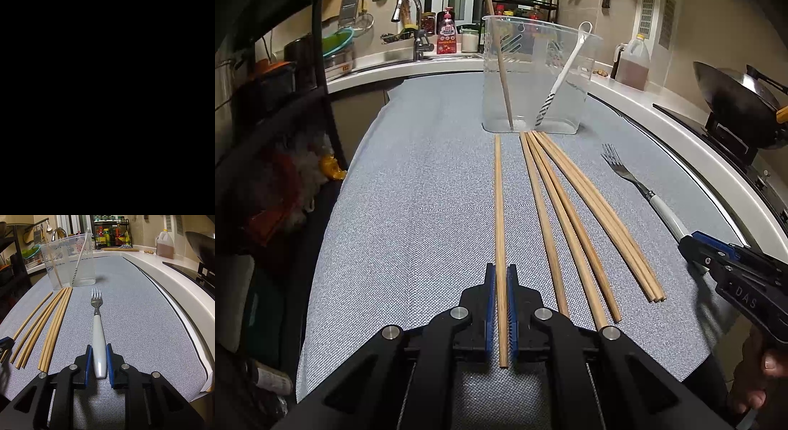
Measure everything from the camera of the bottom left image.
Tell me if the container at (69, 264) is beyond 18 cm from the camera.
yes
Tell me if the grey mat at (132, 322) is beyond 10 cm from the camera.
yes
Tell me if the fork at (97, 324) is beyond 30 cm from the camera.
no
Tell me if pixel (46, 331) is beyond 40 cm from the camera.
no
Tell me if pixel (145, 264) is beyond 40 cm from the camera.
no
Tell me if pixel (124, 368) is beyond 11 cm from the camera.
no
